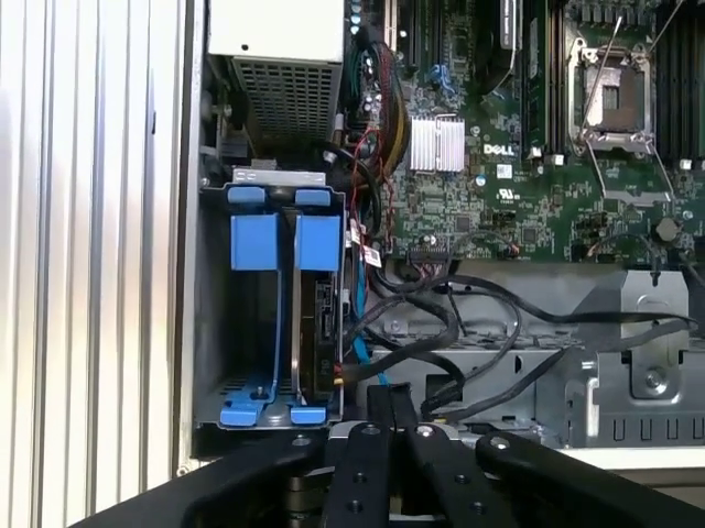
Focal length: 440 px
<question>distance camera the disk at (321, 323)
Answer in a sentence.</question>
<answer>The camera's distance to the disk at (321, 323) comes out to 212 mm.</answer>
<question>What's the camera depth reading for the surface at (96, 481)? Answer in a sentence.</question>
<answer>The camera's distance to the surface at (96, 481) comes out to 335 mm.</answer>
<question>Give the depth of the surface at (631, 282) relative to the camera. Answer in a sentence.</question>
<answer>The surface at (631, 282) has a depth from the camera of 286 mm.</answer>
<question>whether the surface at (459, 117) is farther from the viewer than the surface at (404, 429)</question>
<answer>yes</answer>
